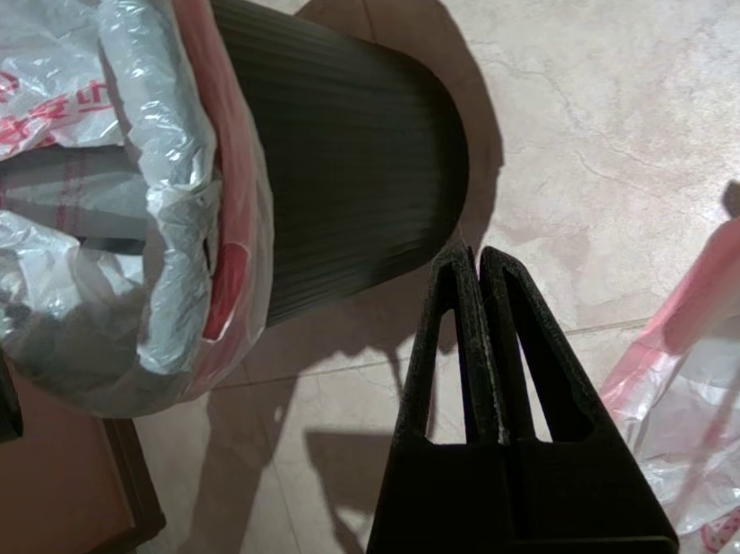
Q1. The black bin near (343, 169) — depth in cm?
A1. 35.1 cm.

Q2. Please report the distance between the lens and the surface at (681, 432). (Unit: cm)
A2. 26.5 cm.

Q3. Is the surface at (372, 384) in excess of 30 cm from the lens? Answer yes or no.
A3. Yes.

